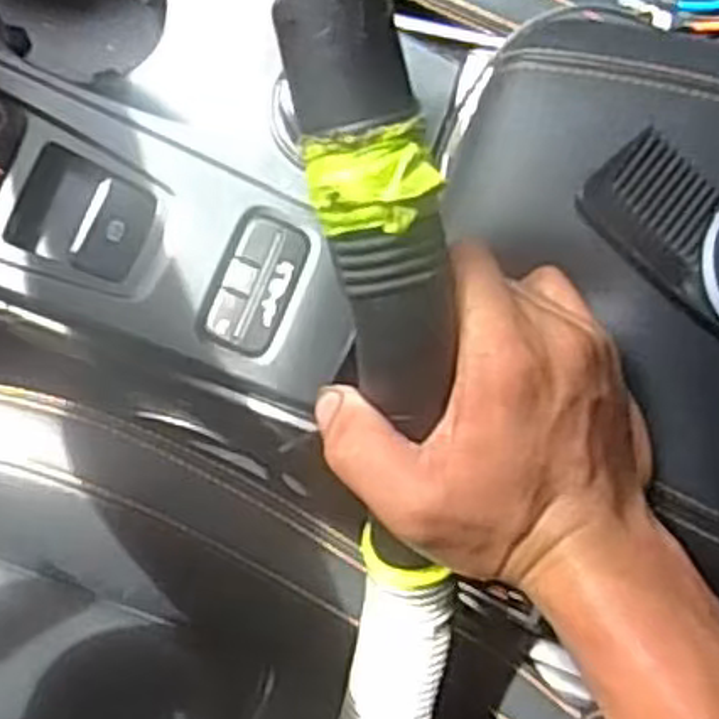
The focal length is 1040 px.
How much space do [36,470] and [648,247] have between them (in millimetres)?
279

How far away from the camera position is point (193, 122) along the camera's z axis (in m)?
0.479

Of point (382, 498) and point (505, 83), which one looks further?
point (505, 83)

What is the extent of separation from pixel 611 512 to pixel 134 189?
10.21 inches

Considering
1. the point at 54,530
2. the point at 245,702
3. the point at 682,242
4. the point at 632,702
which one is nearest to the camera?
the point at 632,702

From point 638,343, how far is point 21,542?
11.59 inches

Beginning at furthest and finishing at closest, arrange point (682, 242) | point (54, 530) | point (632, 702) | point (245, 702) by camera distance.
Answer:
point (245, 702)
point (54, 530)
point (682, 242)
point (632, 702)

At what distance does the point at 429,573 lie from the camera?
0.409 m

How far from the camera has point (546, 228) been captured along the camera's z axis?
40.3cm

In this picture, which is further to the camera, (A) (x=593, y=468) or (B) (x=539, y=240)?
(B) (x=539, y=240)

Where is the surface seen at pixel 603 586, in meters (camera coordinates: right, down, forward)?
(0.078, 0.073, 0.343)

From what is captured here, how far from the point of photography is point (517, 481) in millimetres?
345

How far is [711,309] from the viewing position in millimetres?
397

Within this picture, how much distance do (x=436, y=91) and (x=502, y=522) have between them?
243 millimetres

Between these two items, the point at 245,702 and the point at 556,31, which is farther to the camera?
the point at 245,702

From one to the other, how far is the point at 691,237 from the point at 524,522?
0.439ft

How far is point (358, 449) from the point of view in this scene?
344 millimetres

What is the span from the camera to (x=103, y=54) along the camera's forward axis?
56.0 centimetres

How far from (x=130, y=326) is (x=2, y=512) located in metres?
0.105

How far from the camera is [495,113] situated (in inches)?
16.69

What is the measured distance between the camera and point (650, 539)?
36.0cm

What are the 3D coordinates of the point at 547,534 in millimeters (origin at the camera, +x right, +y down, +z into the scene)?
(62, 58, 353)

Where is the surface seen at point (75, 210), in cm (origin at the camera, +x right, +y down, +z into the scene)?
(-13.6, -7.1, 48.8)
